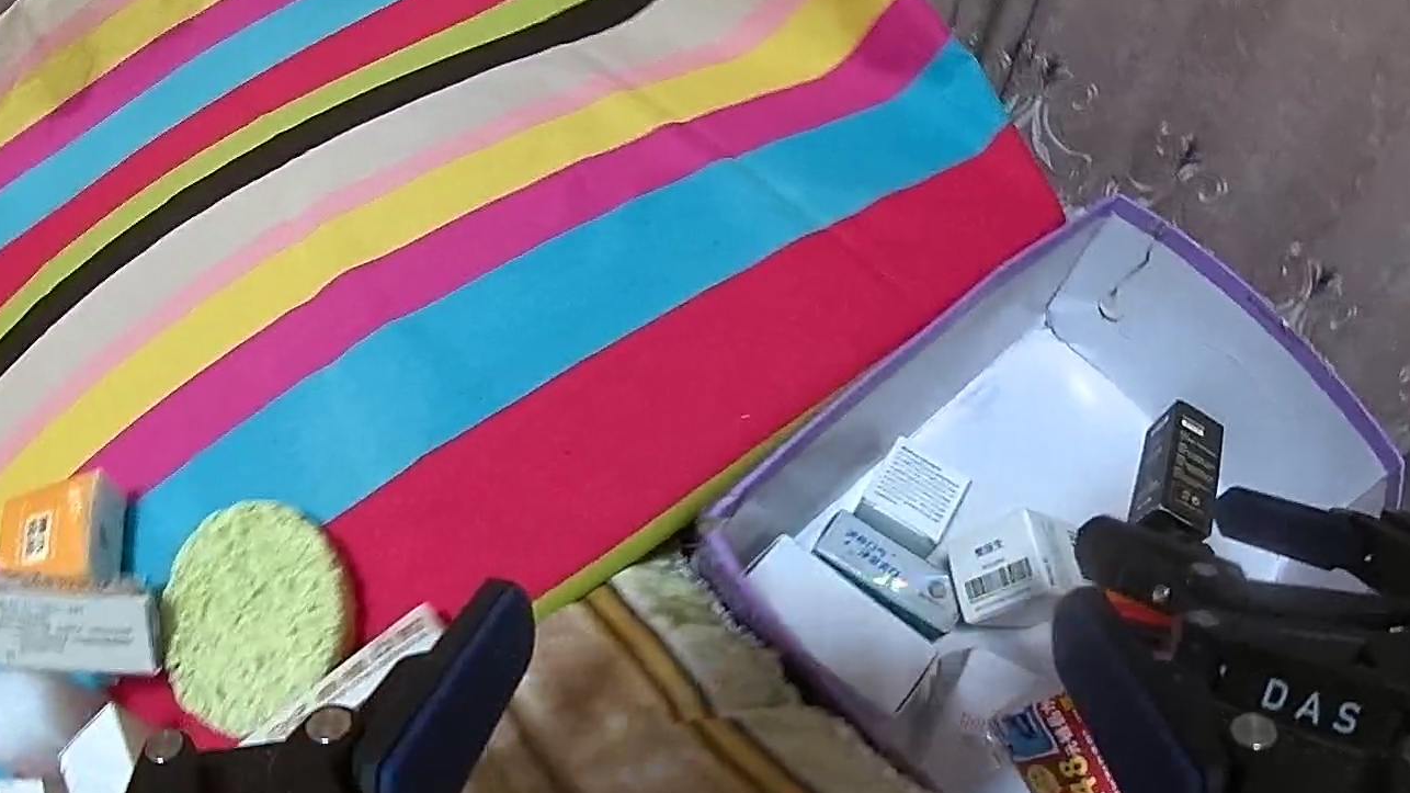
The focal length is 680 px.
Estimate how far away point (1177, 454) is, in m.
0.33
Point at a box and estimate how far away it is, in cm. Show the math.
Position in the image: (909, 585)
Endpoints: (829, 524), (957, 618)
Span in the image = sqrt((957 - 829)^2 + (618 - 524)^2) = 159 px
True span ≈ 7.0 cm
Depth = focal length * true span / span in the image = 680 * 7.0 / 159 = 29.9 cm
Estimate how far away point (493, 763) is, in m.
0.12
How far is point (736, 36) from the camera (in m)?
0.38
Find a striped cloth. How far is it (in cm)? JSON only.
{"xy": [446, 184], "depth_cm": 28.0}
